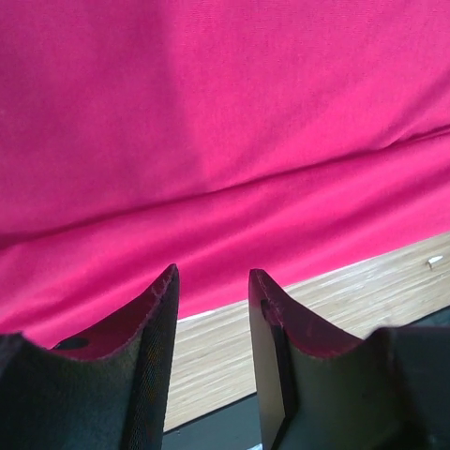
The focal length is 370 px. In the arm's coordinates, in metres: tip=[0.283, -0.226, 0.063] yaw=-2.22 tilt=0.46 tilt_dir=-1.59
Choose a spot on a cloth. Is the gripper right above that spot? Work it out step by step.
Cloth: at (112, 141)
Where the gripper would land: (182, 214)
Gap right in the image ≈ -0.027 m
Gap up in the image ≈ 0.042 m
Image right, in the arm's axes = (cos(yaw), sin(yaw)) = (cos(-2.22), sin(-2.22)) = (-0.605, -0.797)
Image up, in the arm's axes = (-sin(yaw), cos(yaw)) = (0.797, -0.605)
Move = gap right × image right + gap up × image up = -0.027 × (-0.605, -0.797) + 0.042 × (0.797, -0.605) = (0.050, -0.004) m
Target = tip + move = (0.283, -0.226) + (0.050, -0.004) = (0.333, -0.230) m
Distance to move = √(0.050² + (-0.004)²) = 0.050 m
Lined up (within 0.02 m)? 0.050 ≥ 0.02, so no
